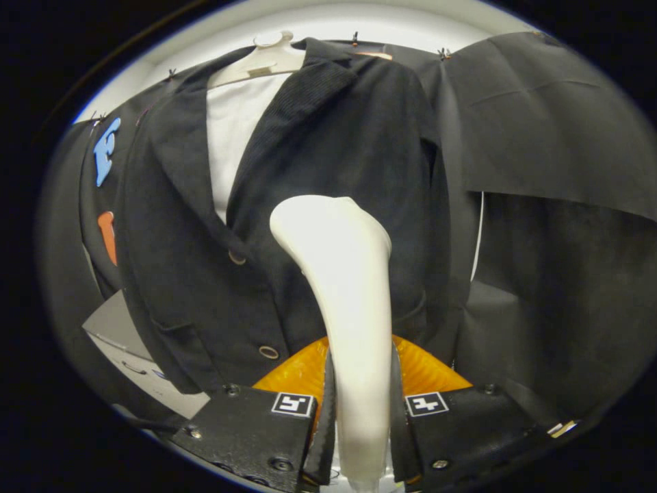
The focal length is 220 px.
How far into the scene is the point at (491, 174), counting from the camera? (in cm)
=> 48.1 centimetres
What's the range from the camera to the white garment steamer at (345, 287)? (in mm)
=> 117 millimetres
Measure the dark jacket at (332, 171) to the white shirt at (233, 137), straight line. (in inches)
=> 4.5 inches
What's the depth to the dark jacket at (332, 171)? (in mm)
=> 183 millimetres
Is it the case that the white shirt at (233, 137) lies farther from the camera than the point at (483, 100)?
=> no
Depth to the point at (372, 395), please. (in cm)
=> 8.6 centimetres
